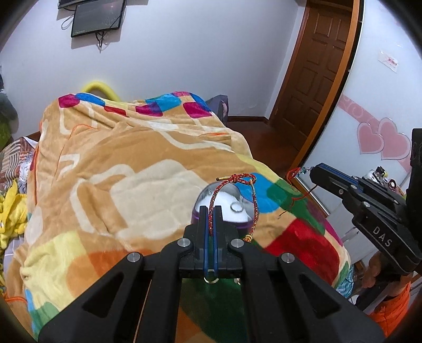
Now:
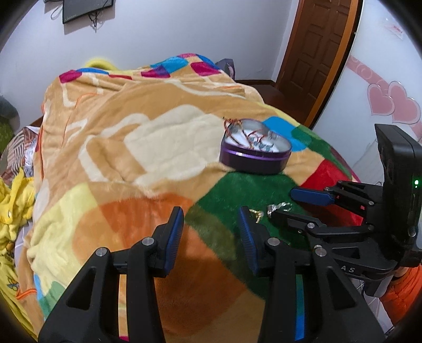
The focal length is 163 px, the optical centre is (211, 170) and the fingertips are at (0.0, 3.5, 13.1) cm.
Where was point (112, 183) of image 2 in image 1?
[98, 235]
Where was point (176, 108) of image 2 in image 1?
[159, 162]
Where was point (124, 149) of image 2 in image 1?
[109, 200]
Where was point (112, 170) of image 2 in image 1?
[98, 220]
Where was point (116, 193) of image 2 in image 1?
[101, 245]
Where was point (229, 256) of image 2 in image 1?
[188, 305]
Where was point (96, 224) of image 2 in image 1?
[85, 268]
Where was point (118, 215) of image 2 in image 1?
[102, 263]
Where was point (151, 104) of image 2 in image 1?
[137, 155]
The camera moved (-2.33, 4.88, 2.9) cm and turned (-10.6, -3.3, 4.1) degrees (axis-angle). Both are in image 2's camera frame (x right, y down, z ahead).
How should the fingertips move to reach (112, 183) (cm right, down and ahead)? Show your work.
In image 1: (98, 235)
Lens distortion: too large to triangulate
Depth by eye ≈ 15.1 cm
Right of the camera ≈ -10.6 cm
Down from the camera ≈ 1.4 cm
Offset = (right, down, depth) - fingertips = (-10.6, 1.4, 15.1) - (0.0, 3.5, 13.1) = (-10.6, -2.1, 2.0) cm
Between the fingers? no
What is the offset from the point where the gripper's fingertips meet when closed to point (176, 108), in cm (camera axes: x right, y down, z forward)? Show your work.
In image 1: (159, 162)
Lens distortion: too large to triangulate
Depth by eye ≈ 28.3 cm
Right of the camera ≈ -6.5 cm
Down from the camera ≈ -11.6 cm
Offset = (right, down, depth) - fingertips = (-6.5, -11.6, 28.3) - (0.0, 3.5, 13.1) = (-6.5, -15.1, 15.2) cm
Between the fingers? no
